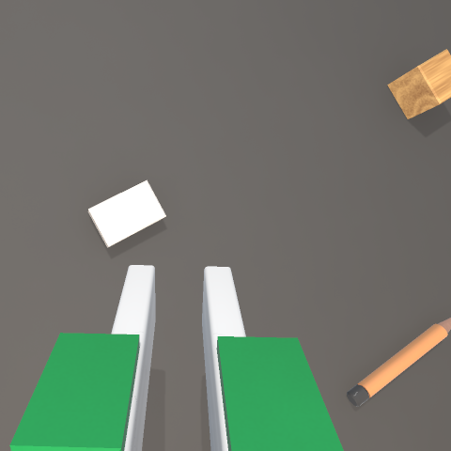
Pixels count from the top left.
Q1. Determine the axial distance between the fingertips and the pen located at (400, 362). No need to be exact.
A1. I'd say 7 centimeters.

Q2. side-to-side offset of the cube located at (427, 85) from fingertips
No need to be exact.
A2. About 15 centimeters right.

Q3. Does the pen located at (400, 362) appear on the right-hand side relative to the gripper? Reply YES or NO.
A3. YES

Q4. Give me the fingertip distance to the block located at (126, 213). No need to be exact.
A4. Close to 8 centimeters.

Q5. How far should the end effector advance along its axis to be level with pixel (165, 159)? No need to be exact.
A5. Roughly 10 centimeters ahead of the tips.

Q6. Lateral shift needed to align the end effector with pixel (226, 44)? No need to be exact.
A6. 3 centimeters right, more or less.

